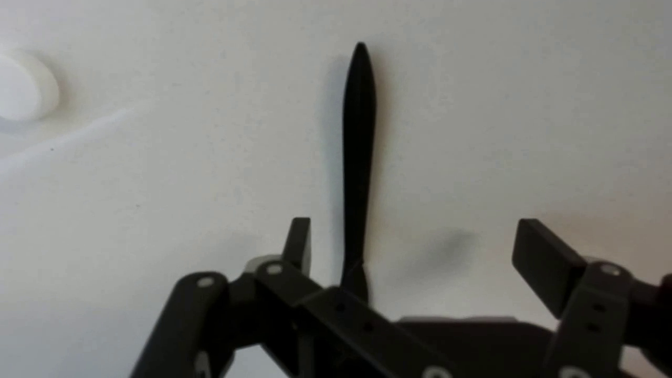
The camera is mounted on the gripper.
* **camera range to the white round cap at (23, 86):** 0.16 meters
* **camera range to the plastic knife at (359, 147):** 0.16 meters
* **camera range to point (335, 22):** 0.14 meters
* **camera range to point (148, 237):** 0.19 meters
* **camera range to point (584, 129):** 0.15 meters
